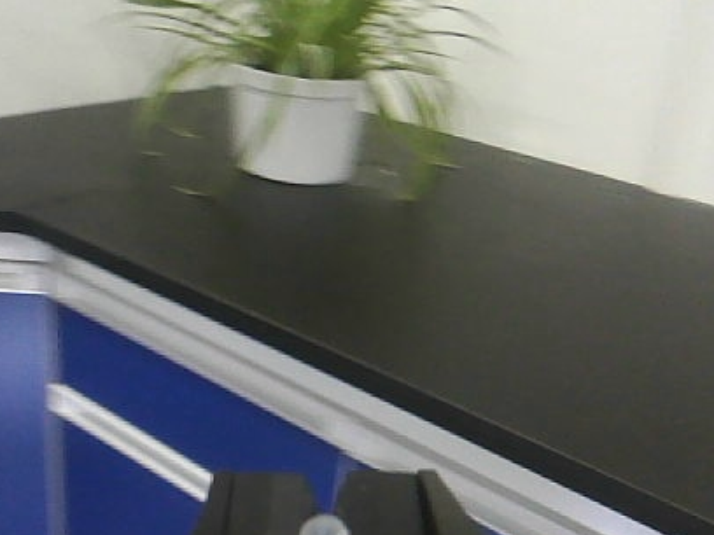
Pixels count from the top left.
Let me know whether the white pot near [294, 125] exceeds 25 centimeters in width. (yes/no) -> no
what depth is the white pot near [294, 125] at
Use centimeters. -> about 101.4 centimeters
